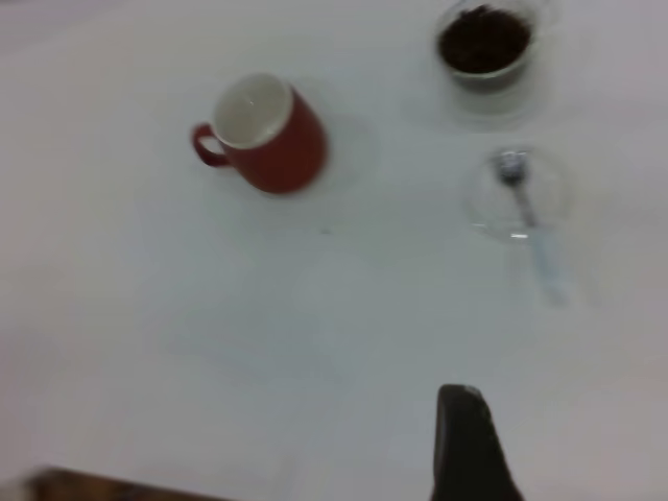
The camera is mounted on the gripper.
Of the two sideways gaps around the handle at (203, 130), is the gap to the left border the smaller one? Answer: yes
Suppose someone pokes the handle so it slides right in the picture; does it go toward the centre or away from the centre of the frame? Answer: toward the centre
